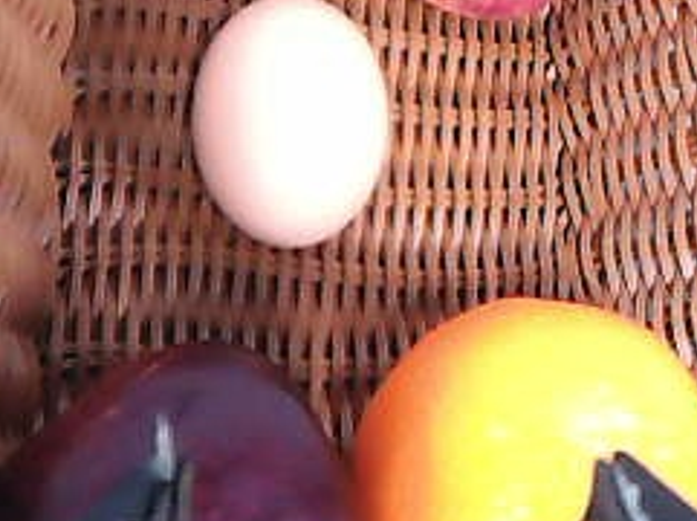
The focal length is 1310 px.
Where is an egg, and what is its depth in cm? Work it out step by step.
Position in the image: (293, 131)
Endpoints: (192, 121), (388, 121)
Size in the image = 388 - 192 = 196 px
Actual size: about 4.3 cm
Distance from the camera = focal length * actual size / size in the image = 1310 * 4.3 / 196 = 28.7 cm
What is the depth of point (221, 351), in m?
0.24
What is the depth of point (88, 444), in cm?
22.4
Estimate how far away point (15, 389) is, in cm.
26.3
